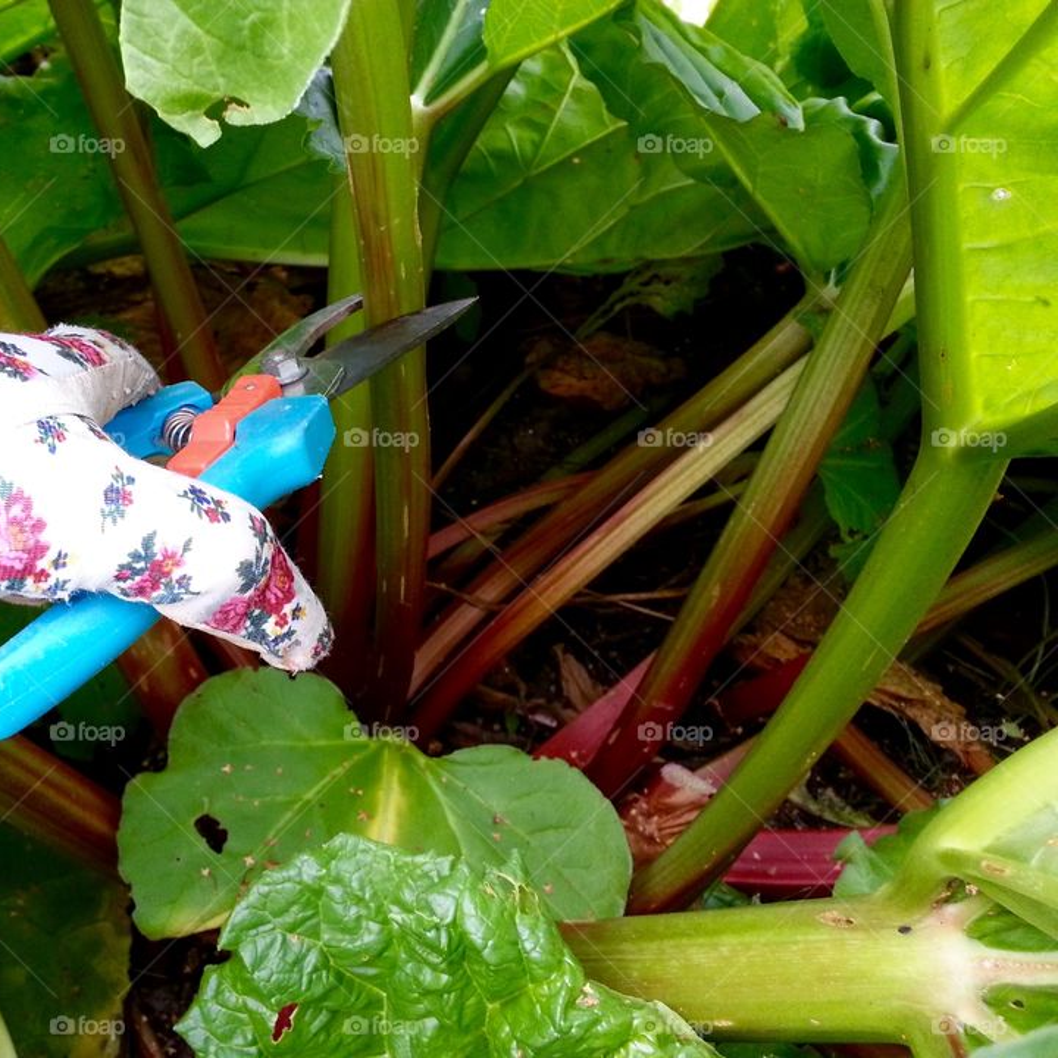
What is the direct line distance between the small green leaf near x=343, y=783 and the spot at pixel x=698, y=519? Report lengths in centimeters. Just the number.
26

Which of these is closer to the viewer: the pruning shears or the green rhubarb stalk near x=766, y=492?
pruning shears

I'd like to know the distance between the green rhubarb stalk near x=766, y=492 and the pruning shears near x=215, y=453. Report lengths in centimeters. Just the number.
24

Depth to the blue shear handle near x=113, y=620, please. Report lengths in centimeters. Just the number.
47

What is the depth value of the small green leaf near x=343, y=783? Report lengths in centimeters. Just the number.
61

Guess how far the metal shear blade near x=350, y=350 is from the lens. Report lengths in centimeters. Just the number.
54

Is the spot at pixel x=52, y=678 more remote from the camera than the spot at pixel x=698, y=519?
No.

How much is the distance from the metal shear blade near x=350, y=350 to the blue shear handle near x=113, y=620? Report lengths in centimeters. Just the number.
12

